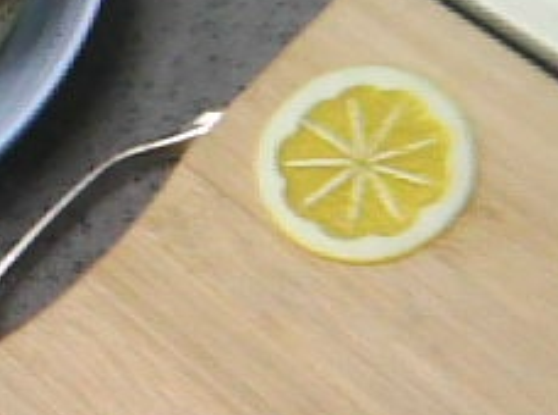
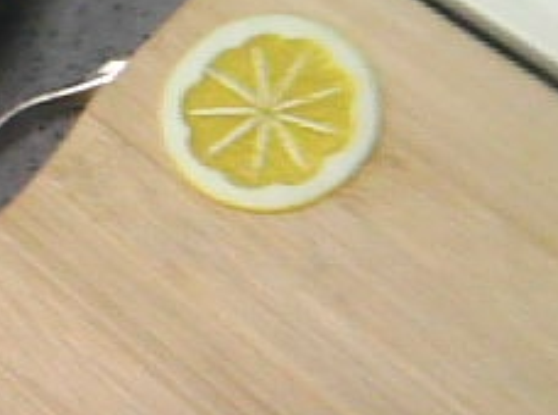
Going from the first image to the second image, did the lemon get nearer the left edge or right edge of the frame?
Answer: Left edge
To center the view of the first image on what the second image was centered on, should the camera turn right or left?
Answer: Right
